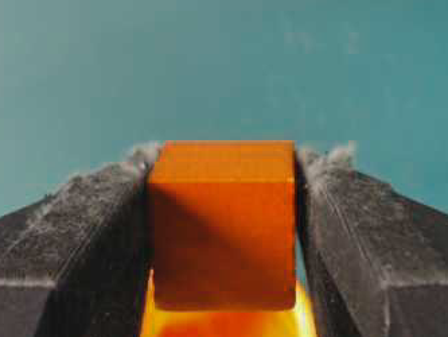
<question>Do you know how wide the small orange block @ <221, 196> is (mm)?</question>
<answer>About 24 mm</answer>
